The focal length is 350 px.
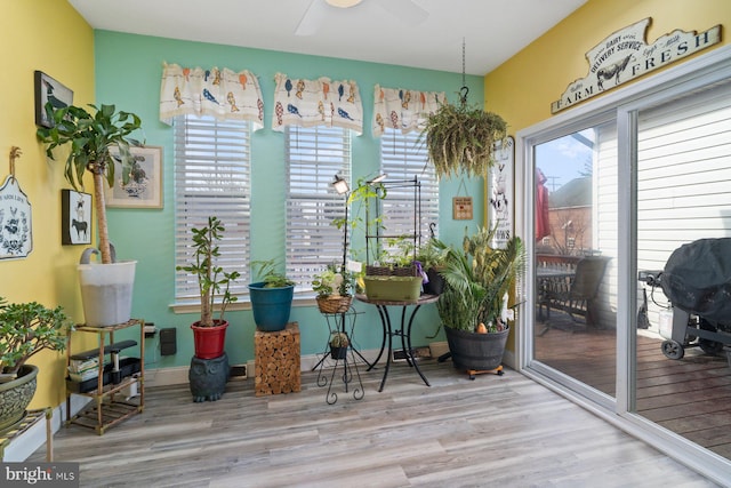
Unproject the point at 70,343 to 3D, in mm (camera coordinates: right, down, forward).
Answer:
(-1924, 648, 2258)

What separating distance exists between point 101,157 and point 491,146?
2514 mm

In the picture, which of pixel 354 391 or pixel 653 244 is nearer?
pixel 653 244

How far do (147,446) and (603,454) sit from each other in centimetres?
258

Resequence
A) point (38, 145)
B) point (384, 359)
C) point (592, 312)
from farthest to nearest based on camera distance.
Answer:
point (384, 359)
point (592, 312)
point (38, 145)

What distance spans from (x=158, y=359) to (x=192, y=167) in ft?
5.17

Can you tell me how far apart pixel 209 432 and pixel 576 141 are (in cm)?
327

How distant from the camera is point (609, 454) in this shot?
1.93 metres

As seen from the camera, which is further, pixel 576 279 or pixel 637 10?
pixel 576 279

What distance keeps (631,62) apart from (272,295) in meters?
2.80

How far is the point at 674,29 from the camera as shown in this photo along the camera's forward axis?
190 cm

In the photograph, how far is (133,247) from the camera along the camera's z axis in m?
2.71

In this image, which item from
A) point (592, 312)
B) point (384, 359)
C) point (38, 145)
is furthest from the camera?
point (384, 359)

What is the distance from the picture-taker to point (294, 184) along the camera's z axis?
9.92 feet

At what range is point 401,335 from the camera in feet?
9.74

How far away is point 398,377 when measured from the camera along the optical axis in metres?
2.92

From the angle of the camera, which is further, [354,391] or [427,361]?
[427,361]

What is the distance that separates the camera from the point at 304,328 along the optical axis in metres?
3.08

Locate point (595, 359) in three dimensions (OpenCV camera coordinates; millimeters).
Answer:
(1703, 853, 2562)

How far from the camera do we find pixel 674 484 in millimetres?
1702

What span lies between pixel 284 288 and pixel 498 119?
1.94 m

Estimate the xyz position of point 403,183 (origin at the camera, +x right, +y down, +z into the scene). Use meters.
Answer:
(0.36, -0.57, 3.26)

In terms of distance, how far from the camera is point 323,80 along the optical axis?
9.90 feet
